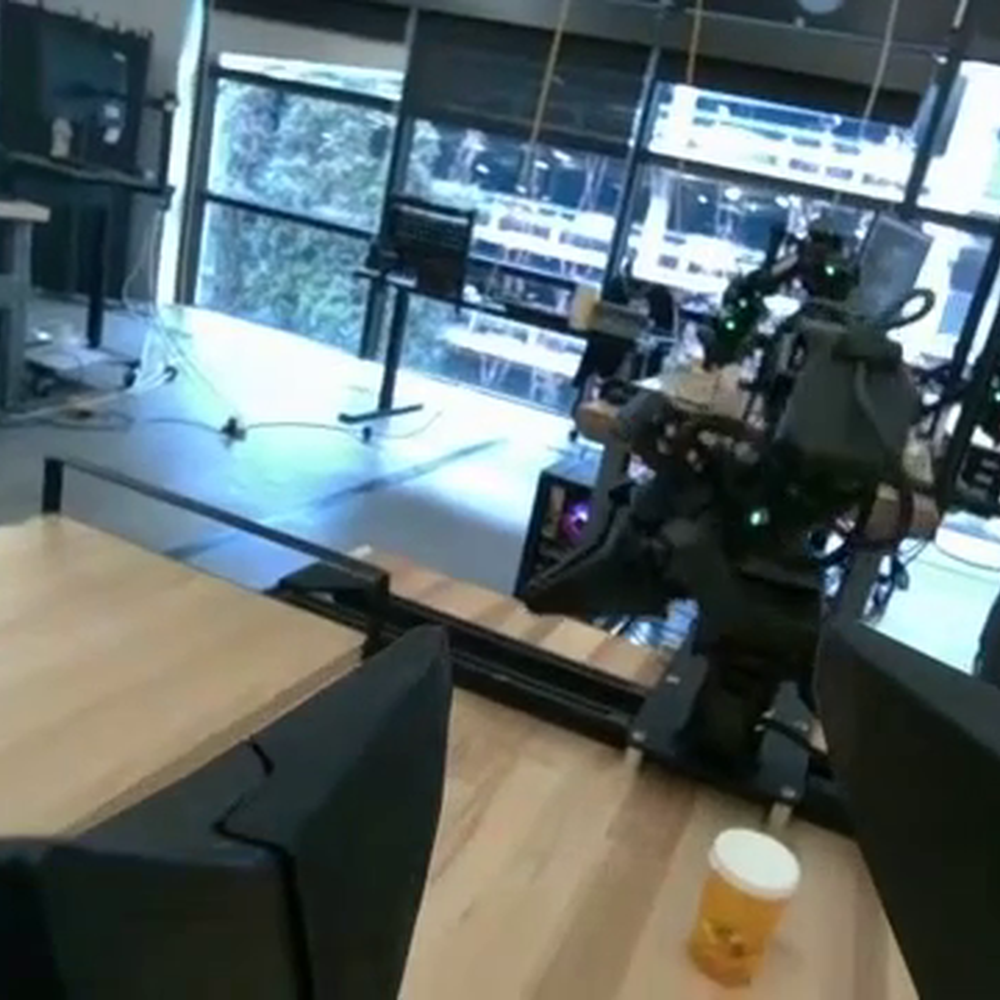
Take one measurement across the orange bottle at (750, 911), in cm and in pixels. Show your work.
Real size ≈ 4.1 cm
Edge pixels: (703, 889), (779, 924)
Size in the image = sqrt((779 - 703)^2 + (924 - 889)^2) = 84 px
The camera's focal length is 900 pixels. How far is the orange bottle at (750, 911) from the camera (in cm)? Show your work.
Distance = focal length * real size / size in the image = 900 * 4.1 / 84 = 43.9 cm
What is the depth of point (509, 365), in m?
4.650
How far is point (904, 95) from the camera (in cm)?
398.9
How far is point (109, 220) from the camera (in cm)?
426.5
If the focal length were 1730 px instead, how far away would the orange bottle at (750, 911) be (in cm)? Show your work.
Distance = focal length * real size / size in the image = 1730 * 4.1 / 84 = 84.4 cm
